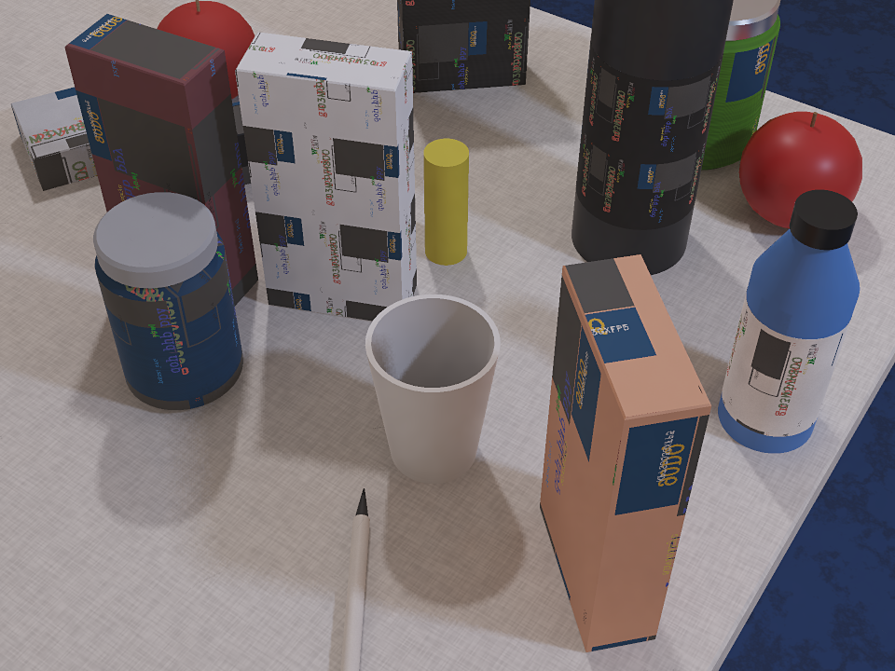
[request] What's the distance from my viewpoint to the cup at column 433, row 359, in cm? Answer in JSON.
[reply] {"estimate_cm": 68.5}
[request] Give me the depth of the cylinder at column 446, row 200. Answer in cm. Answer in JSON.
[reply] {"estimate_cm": 76.5}
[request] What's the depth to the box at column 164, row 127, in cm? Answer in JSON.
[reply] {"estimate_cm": 67.7}
